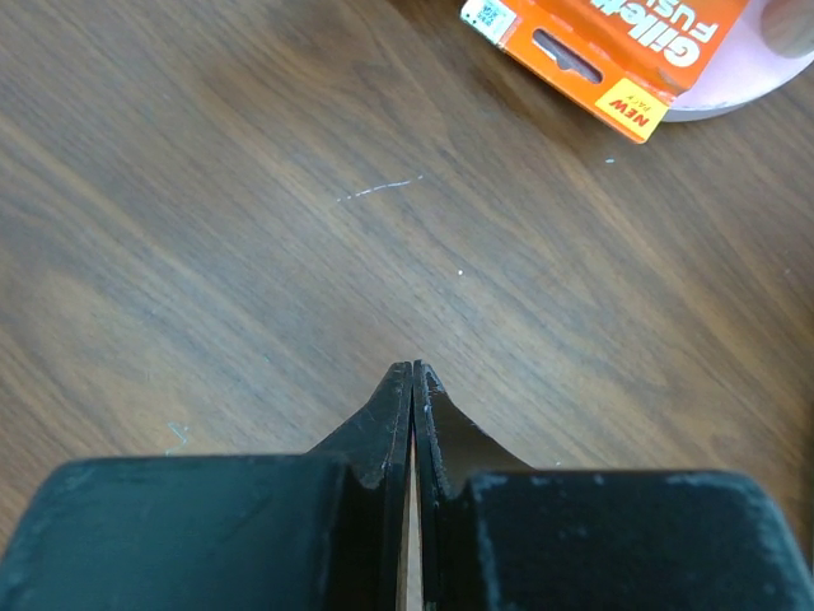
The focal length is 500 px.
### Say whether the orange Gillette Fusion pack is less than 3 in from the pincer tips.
No.

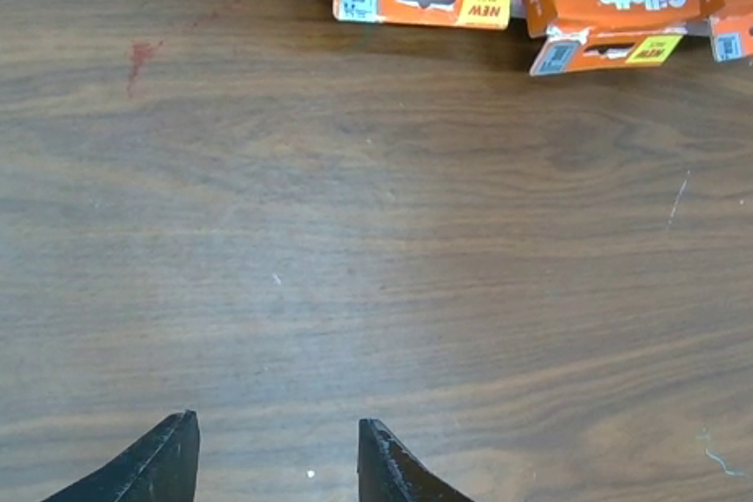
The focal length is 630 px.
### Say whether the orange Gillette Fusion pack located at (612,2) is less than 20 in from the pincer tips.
Yes.

